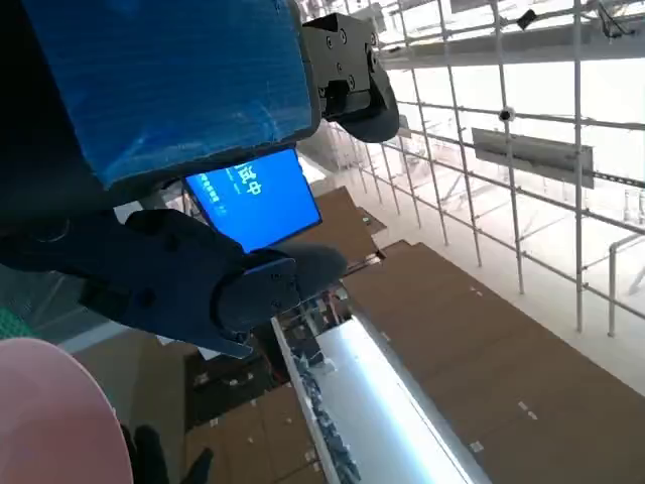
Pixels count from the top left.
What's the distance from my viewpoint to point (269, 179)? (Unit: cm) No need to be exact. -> 137 centimetres
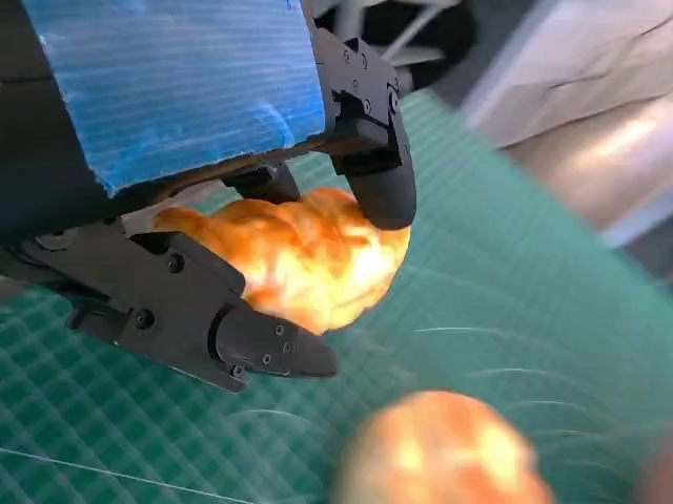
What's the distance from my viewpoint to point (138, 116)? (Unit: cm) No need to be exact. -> 5 centimetres
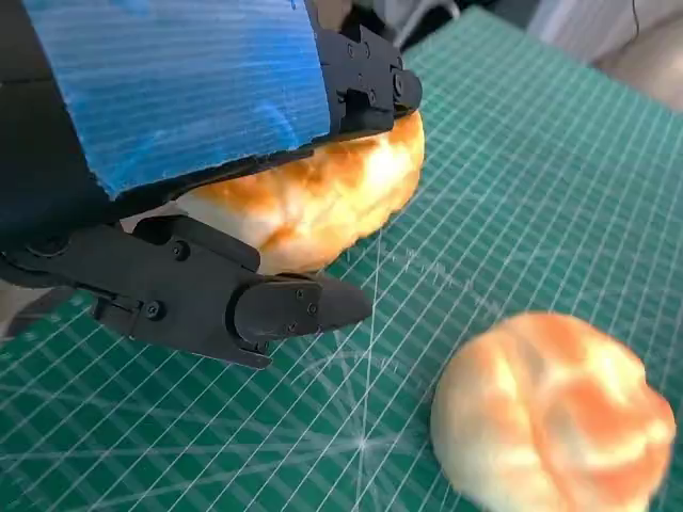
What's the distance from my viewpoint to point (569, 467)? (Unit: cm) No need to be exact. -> 12 centimetres
